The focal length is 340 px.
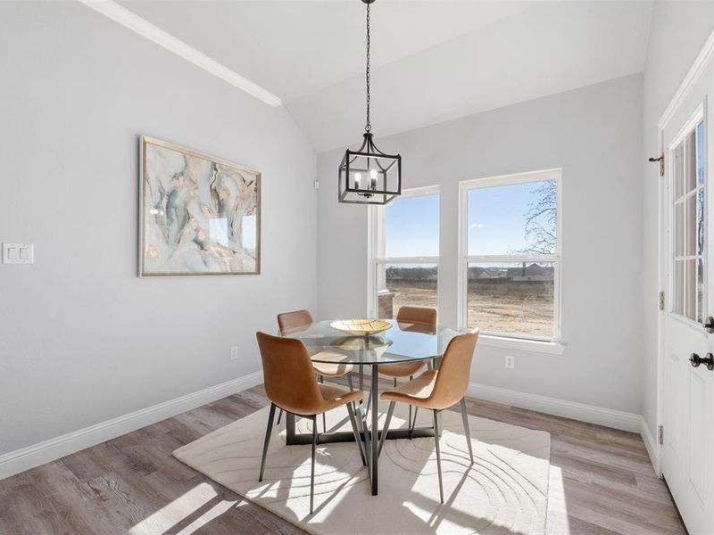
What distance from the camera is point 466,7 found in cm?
237

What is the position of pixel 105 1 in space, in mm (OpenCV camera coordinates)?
(-1723, -1836, 2440)

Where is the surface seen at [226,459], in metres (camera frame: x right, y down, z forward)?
(-0.82, 1.22, 2.21)

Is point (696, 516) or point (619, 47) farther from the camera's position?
point (619, 47)

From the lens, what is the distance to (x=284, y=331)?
105 inches

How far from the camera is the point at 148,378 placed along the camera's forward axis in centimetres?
277

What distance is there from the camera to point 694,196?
1546 millimetres

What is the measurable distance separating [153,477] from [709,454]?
274 cm

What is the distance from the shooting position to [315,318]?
14.2ft

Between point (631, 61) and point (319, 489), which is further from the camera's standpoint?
point (631, 61)

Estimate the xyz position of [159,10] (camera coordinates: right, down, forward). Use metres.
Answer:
(-1.42, -1.86, 2.54)

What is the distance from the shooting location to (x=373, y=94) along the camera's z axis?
132 inches

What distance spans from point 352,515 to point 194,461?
1.13 meters

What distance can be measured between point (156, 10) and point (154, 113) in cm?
70

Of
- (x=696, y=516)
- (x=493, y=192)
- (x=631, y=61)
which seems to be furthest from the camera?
(x=493, y=192)

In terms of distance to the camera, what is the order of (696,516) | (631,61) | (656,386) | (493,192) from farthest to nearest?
(493,192)
(631,61)
(656,386)
(696,516)

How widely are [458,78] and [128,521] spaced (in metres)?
3.72

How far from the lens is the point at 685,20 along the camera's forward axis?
153cm

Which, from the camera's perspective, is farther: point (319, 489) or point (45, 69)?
point (45, 69)

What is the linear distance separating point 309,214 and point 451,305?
2.03 metres

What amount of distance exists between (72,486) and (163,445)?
499 millimetres

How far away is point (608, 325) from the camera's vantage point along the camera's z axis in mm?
2541

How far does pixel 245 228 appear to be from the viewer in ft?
11.3
